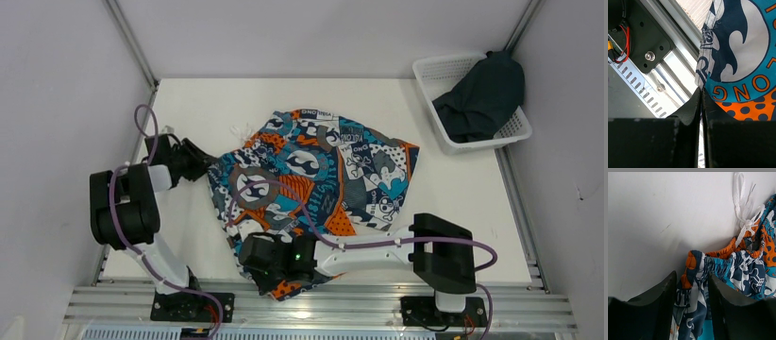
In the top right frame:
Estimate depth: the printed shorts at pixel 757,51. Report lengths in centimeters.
The camera is 18.1cm from the printed shorts at pixel 757,51.

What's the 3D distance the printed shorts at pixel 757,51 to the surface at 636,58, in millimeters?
approx 191mm

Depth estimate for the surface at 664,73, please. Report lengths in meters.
Roughly 0.248m from the viewpoint.

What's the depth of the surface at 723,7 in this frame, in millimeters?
The depth is 173mm.

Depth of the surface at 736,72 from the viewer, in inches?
The surface at 736,72 sits about 7.5in away.

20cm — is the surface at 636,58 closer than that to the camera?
no

